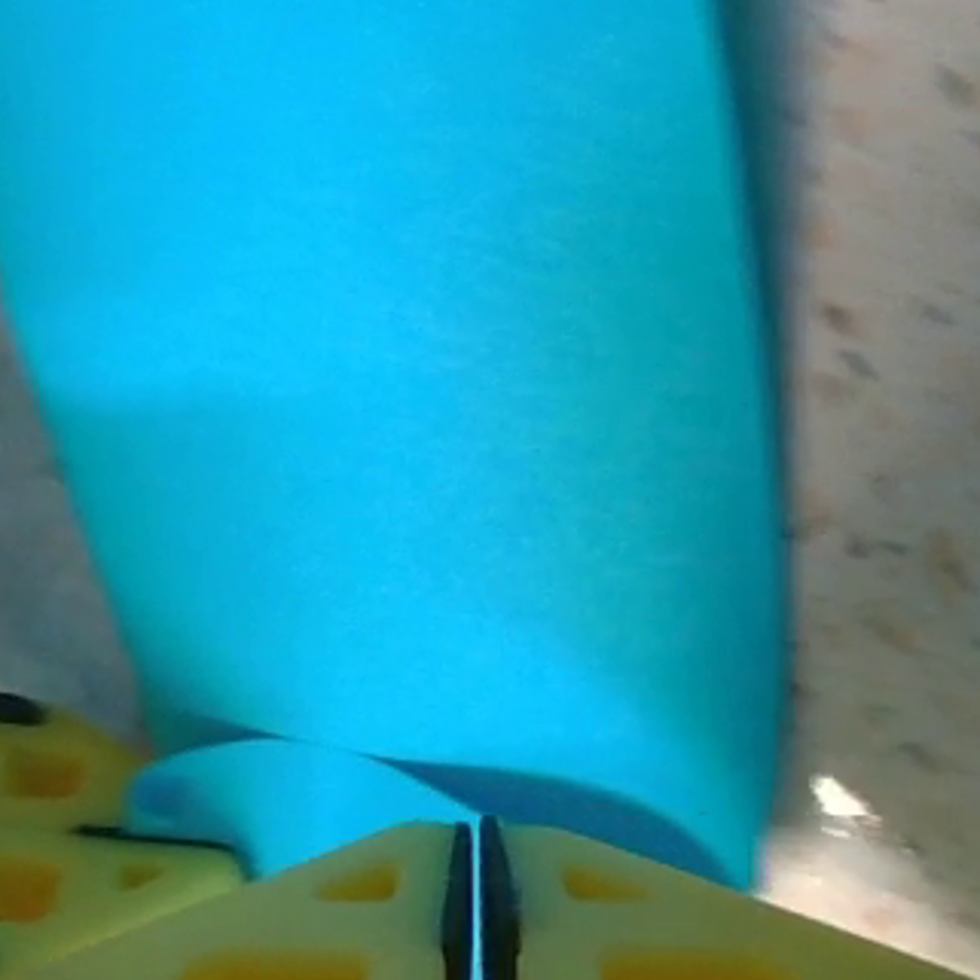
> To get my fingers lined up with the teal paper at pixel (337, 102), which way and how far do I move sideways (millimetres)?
left: 12mm
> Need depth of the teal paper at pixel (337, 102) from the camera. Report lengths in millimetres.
106mm
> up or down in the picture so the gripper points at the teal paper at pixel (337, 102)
up
